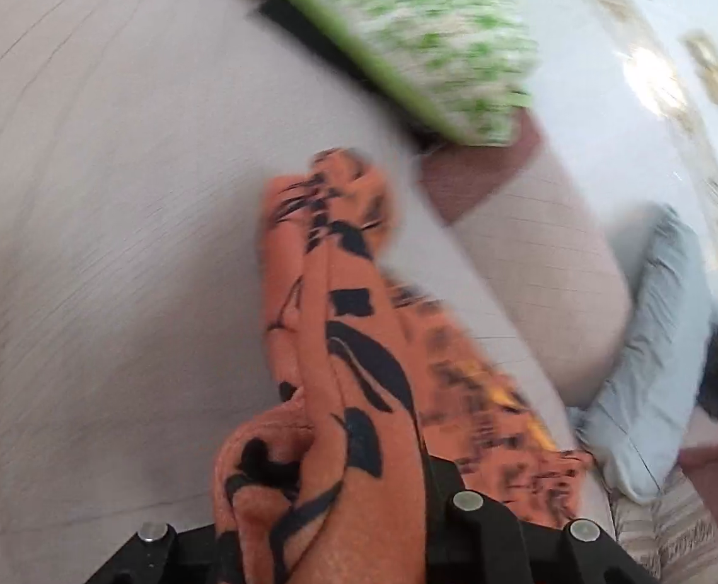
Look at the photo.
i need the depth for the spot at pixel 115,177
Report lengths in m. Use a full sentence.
The range from the camera to the spot at pixel 115,177 is 0.186 meters.

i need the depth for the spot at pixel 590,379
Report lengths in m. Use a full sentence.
The range from the camera to the spot at pixel 590,379 is 0.633 meters.

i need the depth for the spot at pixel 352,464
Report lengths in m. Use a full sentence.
The range from the camera to the spot at pixel 352,464 is 0.063 meters.

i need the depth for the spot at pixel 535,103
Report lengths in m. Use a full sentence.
The range from the camera to the spot at pixel 535,103 is 0.708 meters.

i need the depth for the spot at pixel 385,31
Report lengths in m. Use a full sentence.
The range from the camera to the spot at pixel 385,31 is 0.366 meters.

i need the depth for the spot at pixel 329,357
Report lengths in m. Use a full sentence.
The range from the camera to the spot at pixel 329,357 is 0.081 meters.

